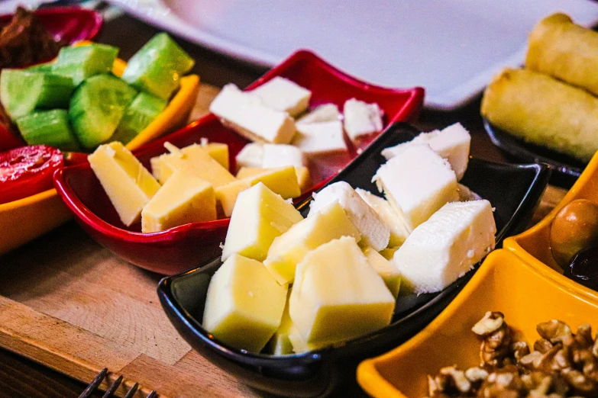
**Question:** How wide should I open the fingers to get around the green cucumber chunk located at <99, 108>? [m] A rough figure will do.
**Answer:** 0.03 metres.

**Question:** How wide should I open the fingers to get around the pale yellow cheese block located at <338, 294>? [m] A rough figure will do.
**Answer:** 0.03 metres.

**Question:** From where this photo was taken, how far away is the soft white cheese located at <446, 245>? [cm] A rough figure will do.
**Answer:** 25 centimetres.

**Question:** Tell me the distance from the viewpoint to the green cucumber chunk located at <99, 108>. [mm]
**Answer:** 345 millimetres.

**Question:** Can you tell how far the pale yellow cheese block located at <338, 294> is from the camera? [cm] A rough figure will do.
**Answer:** 23 centimetres.

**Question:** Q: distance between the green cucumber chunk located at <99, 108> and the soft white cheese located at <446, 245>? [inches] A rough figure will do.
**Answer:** 7 inches.

